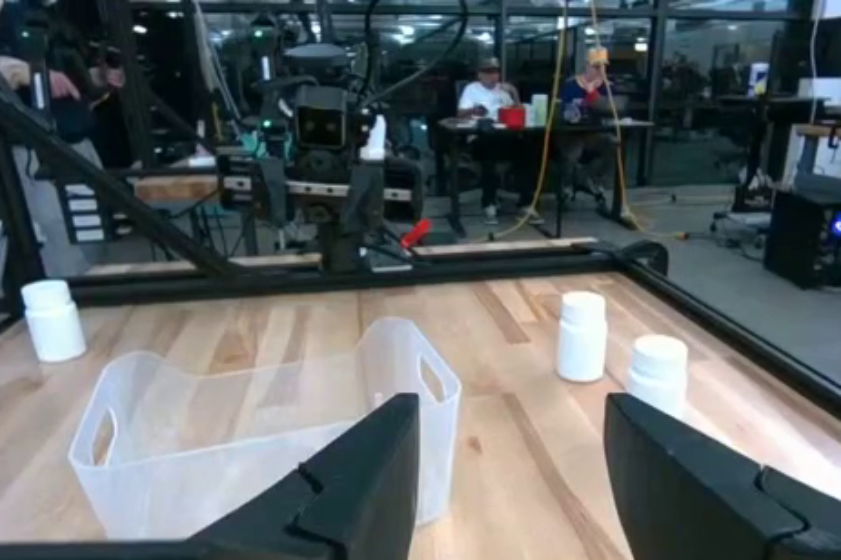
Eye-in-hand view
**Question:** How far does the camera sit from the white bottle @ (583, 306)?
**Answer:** Approx. 49.4 centimetres.

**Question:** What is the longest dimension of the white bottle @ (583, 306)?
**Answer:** Approx. 7.8 centimetres.

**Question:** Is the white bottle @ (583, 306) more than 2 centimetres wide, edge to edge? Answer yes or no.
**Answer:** Yes.

